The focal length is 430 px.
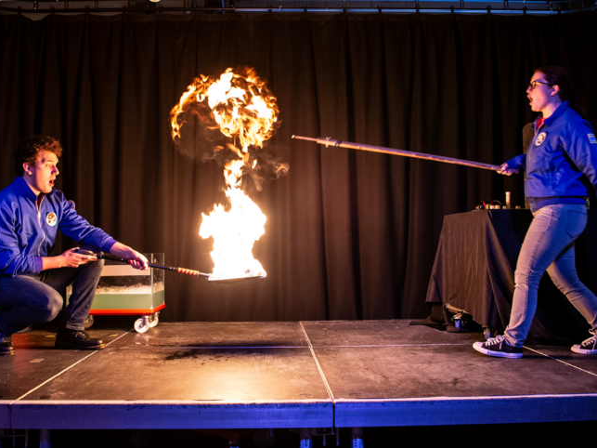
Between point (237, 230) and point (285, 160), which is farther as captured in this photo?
point (285, 160)

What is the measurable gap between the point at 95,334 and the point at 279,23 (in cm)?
356

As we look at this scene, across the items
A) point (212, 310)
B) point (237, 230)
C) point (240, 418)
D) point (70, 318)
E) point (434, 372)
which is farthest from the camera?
point (212, 310)

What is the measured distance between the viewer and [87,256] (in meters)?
2.99

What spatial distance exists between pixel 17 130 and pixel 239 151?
2.33m

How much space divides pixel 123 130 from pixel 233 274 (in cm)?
246

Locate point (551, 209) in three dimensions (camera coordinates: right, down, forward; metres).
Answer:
(1.55, -0.09, 2.61)

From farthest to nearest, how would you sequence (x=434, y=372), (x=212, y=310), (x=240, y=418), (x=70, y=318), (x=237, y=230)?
(x=212, y=310) → (x=237, y=230) → (x=70, y=318) → (x=434, y=372) → (x=240, y=418)

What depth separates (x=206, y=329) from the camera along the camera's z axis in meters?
3.84

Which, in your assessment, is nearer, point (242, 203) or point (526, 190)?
point (526, 190)

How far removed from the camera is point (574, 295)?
2.74 meters

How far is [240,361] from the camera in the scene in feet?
8.94

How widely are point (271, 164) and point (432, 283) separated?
2.01 metres

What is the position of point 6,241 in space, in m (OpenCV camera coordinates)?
(-1.90, 0.11, 2.81)

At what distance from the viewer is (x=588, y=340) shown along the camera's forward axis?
2821mm

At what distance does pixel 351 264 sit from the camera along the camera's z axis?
4.49 metres

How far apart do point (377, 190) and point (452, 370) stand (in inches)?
94.1

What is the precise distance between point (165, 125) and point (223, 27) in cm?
122

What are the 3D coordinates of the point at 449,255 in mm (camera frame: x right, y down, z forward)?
(1352, 278, 3822)

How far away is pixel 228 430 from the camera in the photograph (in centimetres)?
210

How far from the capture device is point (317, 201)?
4542mm

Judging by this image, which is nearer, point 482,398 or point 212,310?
point 482,398

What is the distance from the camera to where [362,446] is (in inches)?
80.7
